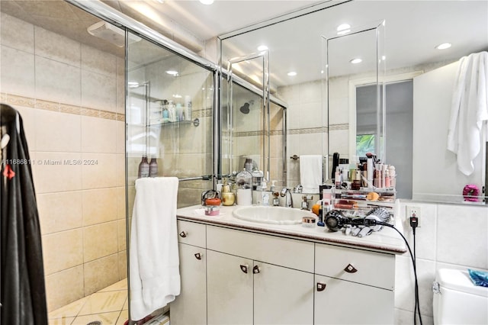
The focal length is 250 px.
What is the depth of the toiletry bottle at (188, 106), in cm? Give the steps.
Endpoints: (187, 95), (187, 120)
Actual size ≈ 20.4 cm
Apparent size = 120 - 95 = 25 px
Depth = focal length · actual size / apparent size = 250 · 20.4 / 25 = 204.0 cm
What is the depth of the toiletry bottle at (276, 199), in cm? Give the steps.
Endpoints: (276, 191), (276, 206)
Actual size ≈ 10.7 cm
Apparent size = 206 - 191 = 15 px
Depth = focal length · actual size / apparent size = 250 · 10.7 / 15 = 178.3 cm
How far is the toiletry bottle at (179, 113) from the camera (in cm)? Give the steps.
Endpoints: (178, 102), (180, 121)
Actual size ≈ 14.8 cm
Apparent size = √((180 - 178)² + (121 - 102)²) = 19 px
Depth = focal length · actual size / apparent size = 250 · 14.8 / 19 = 194.7 cm
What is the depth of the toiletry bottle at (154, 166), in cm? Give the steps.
Endpoints: (153, 157), (153, 177)
Actual size ≈ 13.1 cm
Apparent size = 177 - 157 = 20 px
Depth = focal length · actual size / apparent size = 250 · 13.1 / 20 = 163.8 cm
